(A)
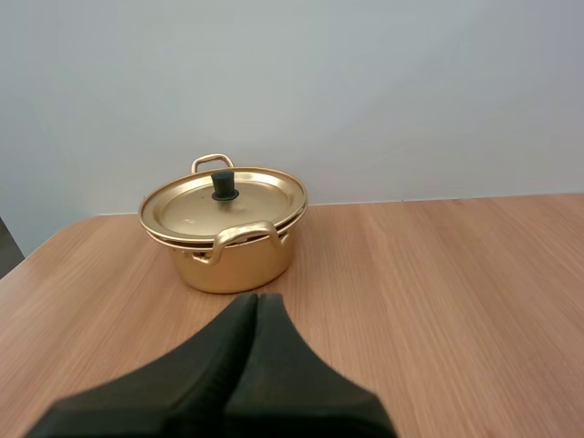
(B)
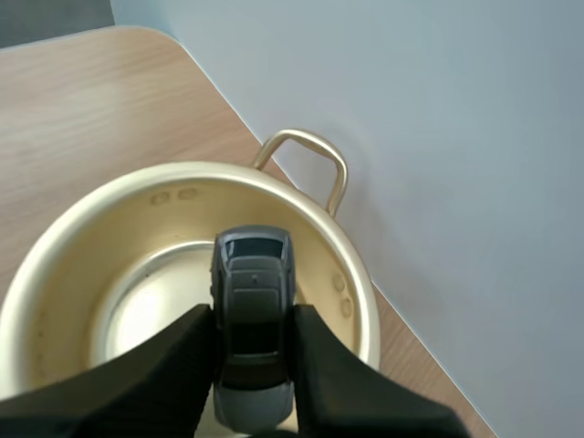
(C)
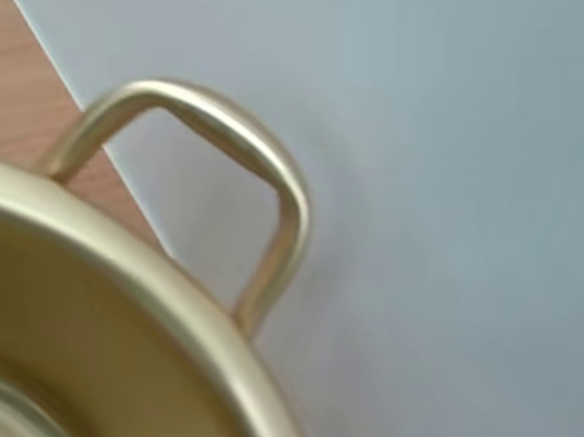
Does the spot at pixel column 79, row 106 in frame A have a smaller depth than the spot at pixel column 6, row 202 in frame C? No
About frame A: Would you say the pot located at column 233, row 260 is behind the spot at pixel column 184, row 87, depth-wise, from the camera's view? No
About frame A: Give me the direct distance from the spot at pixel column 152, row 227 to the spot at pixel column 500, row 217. 40.6 cm
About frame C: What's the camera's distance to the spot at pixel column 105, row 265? 12.6 cm
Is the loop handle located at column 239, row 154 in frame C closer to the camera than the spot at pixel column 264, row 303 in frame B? No
